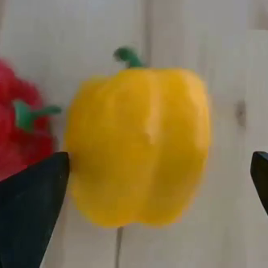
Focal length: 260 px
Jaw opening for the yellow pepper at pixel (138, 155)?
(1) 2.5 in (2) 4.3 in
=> (1) 2.5 in
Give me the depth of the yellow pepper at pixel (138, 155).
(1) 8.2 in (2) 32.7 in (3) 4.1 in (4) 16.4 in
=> (3) 4.1 in
